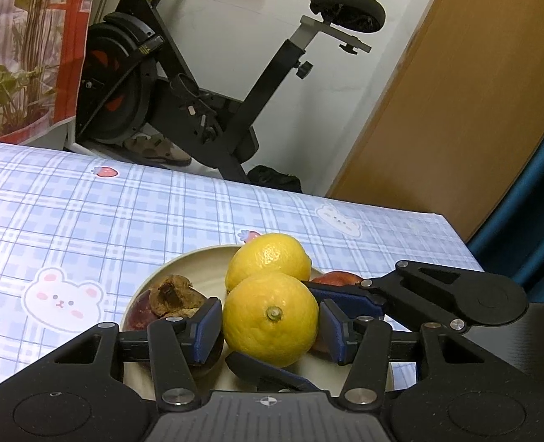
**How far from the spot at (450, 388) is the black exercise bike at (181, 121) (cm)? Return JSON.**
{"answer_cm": 102.4}

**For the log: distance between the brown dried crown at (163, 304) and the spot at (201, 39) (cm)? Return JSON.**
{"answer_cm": 118.3}

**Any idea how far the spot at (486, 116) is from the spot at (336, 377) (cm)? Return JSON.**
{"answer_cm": 50.7}

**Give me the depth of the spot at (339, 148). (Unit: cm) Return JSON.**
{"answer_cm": 118.6}

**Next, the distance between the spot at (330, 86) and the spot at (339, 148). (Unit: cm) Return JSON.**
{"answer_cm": 25.0}

